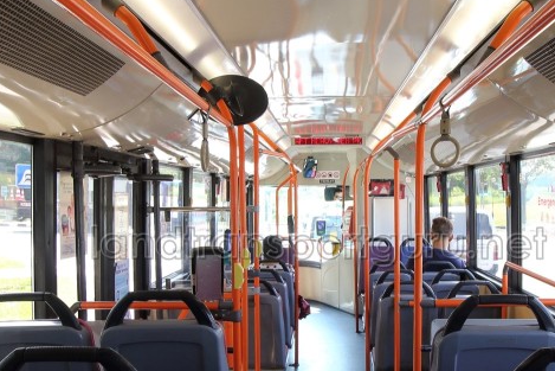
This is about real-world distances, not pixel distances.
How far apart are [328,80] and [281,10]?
5.77 feet

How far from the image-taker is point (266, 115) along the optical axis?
637 cm

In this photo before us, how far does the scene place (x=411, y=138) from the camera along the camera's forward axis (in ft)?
24.5

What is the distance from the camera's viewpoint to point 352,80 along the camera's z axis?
4.63 m

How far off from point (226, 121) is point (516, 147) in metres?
3.38

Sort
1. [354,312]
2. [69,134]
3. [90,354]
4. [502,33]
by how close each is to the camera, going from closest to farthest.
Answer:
1. [90,354]
2. [502,33]
3. [69,134]
4. [354,312]

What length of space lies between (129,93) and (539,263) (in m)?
4.74

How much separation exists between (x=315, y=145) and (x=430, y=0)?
602cm

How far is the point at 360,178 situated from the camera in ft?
30.6

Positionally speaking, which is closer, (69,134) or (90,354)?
(90,354)

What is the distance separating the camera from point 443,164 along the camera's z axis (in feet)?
8.84

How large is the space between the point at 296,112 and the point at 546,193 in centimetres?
284

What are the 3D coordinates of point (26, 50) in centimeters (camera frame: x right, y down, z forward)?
(-114, -60, 272)

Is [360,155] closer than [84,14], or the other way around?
[84,14]

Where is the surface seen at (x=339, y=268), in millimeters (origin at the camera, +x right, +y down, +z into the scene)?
(1171, 1566, 10039)

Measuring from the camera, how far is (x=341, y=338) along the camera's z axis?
7.69m

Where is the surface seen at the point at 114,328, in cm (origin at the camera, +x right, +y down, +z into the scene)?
(-76, 69, 260)

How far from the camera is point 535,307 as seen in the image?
2452 millimetres

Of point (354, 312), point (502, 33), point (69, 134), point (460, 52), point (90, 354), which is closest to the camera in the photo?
point (90, 354)

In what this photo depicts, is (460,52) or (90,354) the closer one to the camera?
(90,354)

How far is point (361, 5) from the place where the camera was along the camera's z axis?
2857mm

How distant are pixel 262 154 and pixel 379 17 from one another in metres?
4.78

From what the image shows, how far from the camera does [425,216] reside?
379 inches
